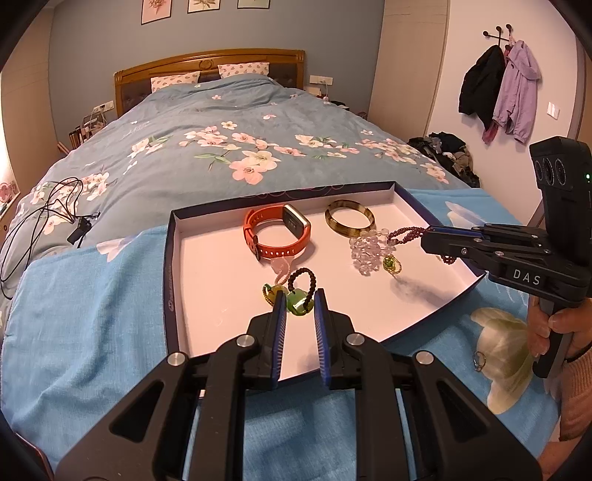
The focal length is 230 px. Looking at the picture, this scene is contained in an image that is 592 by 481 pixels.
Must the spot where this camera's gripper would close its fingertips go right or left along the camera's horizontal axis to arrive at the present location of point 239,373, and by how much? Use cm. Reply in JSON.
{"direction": "left", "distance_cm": 1.9}

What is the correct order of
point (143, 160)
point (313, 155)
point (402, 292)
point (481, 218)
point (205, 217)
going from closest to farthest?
point (402, 292) → point (205, 217) → point (481, 218) → point (143, 160) → point (313, 155)

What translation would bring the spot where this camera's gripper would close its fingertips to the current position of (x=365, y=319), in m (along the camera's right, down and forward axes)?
(0.057, 0.034, 0.049)

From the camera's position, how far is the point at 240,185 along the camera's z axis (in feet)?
1.395

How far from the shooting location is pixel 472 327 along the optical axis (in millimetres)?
171

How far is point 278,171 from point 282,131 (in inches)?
17.19

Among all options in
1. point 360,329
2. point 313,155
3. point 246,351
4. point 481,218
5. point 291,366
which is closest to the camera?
point 246,351

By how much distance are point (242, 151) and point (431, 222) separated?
1.457ft

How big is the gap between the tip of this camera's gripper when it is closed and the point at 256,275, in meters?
0.083

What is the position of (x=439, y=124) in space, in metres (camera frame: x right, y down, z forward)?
(1.182, -0.961, 1.469)

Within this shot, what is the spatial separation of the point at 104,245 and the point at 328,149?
679mm

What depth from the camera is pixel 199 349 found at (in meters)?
0.146

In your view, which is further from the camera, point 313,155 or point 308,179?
point 313,155

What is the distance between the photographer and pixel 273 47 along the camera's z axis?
5.122 feet

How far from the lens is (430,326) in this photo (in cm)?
17.5

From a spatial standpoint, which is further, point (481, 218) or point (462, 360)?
point (481, 218)

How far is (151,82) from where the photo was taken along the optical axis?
1282mm

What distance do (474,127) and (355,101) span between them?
143.3 cm

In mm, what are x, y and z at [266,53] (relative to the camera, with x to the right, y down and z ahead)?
(-286, -1664, 1540)

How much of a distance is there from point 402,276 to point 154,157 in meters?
0.575

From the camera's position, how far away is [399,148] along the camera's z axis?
808 mm

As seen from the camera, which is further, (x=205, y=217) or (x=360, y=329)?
(x=205, y=217)

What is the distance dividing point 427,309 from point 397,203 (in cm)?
17.2

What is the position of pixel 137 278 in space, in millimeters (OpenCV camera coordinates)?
(-159, 40, 180)

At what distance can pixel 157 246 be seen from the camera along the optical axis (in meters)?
0.214

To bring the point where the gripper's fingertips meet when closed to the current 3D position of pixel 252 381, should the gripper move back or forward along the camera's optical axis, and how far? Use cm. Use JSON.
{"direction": "back", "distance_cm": 6.4}

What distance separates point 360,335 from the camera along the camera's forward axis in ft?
0.264
